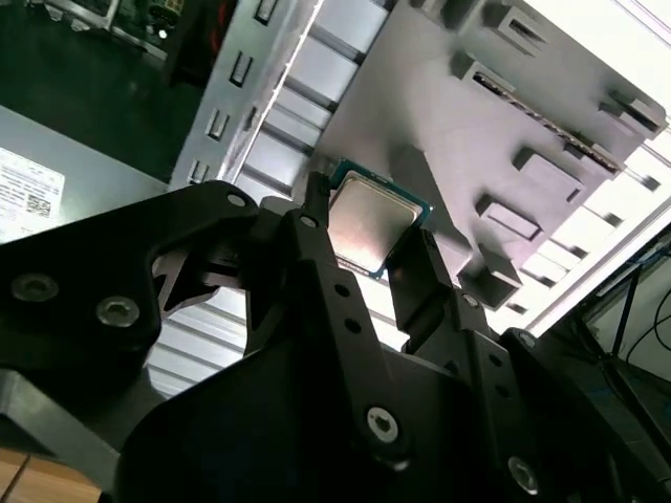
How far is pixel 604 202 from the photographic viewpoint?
1.166 ft

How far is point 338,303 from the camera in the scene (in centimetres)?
8.4

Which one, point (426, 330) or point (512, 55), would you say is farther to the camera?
point (512, 55)

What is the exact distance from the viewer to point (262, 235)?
111mm

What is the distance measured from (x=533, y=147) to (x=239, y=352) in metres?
0.357

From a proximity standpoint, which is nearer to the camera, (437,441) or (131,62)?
(437,441)

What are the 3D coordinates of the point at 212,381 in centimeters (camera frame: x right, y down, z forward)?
(-1.9, 2.1, 6.5)

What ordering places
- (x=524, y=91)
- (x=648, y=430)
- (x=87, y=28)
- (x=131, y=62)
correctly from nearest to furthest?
(x=87, y=28)
(x=131, y=62)
(x=524, y=91)
(x=648, y=430)

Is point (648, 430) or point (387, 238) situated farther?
point (648, 430)

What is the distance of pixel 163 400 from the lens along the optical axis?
0.065 meters

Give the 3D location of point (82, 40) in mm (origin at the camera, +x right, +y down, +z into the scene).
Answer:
(-159, -132, 259)

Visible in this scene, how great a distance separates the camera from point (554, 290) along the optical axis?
0.408 m

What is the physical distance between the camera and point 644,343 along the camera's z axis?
142.2cm

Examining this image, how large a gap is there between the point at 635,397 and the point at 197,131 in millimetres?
1295

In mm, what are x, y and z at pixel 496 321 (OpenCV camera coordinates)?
(168, 75, 431)

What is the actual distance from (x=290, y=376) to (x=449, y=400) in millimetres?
33

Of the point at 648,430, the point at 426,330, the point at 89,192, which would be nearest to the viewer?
the point at 426,330

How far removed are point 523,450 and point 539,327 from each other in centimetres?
40.9

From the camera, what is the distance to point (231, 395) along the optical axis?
0.212 feet

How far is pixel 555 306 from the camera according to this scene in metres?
0.420

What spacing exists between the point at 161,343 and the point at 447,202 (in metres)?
0.339

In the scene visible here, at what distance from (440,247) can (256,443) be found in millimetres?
166

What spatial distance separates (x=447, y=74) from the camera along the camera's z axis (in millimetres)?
296
